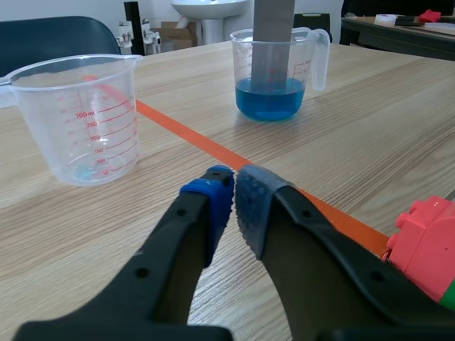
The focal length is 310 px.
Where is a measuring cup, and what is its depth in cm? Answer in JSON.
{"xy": [74, 101], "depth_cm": 19.9}
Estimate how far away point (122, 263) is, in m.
0.18
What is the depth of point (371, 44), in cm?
87.8
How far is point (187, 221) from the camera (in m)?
0.10
